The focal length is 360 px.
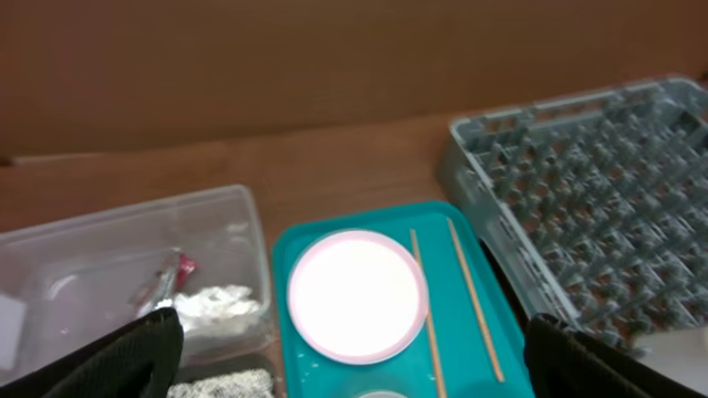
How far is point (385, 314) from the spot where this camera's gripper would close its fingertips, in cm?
40.8

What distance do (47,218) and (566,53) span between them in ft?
3.092

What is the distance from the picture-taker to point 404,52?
0.605 metres

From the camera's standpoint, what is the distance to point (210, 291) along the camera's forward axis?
45.6cm

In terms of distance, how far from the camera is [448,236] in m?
0.563

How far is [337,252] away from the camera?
20.91 inches

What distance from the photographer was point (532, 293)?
453 mm

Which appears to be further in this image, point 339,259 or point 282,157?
point 282,157

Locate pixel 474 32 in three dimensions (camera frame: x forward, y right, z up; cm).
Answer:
(59.9, 19.9, 28.1)

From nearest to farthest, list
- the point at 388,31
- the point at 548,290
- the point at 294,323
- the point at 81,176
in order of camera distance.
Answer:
the point at 548,290 < the point at 294,323 < the point at 388,31 < the point at 81,176

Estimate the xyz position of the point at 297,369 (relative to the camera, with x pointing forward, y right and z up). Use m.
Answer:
(0.442, -0.072, -0.209)

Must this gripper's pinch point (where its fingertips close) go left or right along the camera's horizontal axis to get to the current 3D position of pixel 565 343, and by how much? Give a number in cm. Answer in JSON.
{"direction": "right", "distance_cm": 4.7}

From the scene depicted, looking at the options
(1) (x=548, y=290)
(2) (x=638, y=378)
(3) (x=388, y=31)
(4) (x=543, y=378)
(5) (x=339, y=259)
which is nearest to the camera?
(2) (x=638, y=378)

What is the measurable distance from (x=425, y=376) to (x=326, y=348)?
0.127m

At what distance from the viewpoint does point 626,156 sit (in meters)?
0.641

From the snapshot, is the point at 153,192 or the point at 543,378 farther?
the point at 153,192

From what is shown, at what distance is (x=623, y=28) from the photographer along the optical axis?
25.47 inches

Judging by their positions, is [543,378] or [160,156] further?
[160,156]

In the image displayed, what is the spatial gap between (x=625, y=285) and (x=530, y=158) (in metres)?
0.256

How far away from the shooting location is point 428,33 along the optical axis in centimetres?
58.5

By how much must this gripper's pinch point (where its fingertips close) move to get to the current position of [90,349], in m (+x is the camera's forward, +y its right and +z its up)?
(-0.027, -0.050, 0.005)

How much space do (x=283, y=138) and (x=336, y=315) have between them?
355mm

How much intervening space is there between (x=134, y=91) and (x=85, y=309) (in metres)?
0.335

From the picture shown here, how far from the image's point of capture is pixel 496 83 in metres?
0.697

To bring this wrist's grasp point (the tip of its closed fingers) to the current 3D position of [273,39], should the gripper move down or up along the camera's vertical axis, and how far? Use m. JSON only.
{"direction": "up", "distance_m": 0.279}

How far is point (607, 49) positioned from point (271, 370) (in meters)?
0.805

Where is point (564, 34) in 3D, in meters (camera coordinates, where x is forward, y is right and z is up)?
(0.635, 0.374, 0.296)
